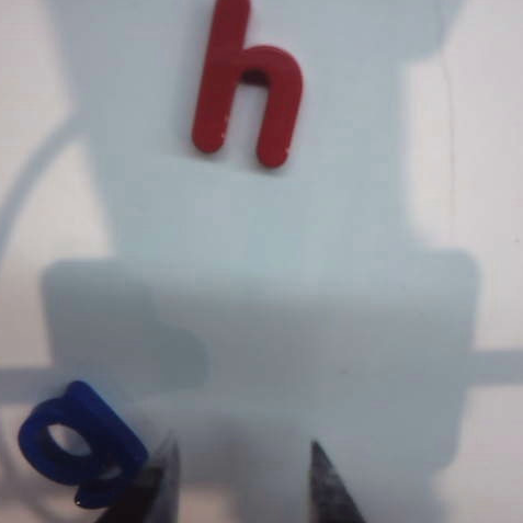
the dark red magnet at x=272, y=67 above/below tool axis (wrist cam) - Up: 6.2cm
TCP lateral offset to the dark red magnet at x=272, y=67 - Right: 0.5cm
